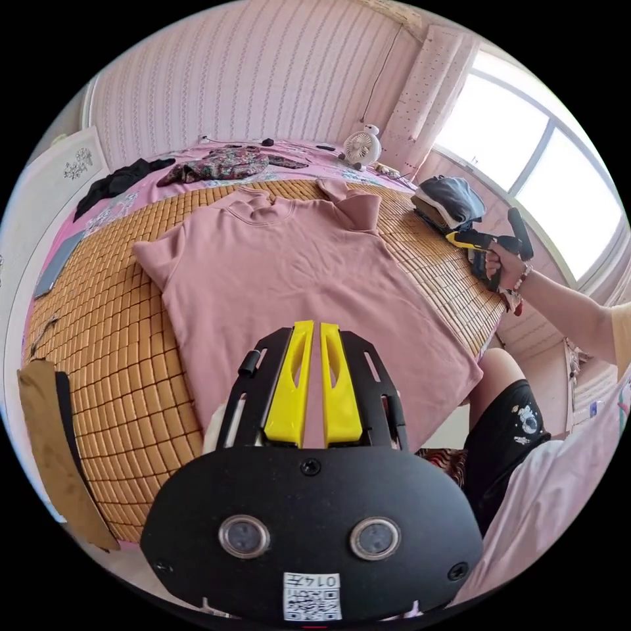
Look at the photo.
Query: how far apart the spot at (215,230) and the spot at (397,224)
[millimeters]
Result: 534 millimeters
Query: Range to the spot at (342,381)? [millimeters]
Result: 81 millimeters
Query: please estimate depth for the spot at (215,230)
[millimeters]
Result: 302 millimeters
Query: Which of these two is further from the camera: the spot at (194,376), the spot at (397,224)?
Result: The spot at (397,224)
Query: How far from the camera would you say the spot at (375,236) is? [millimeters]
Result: 411 millimeters
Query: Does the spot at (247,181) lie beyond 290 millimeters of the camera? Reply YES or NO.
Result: YES
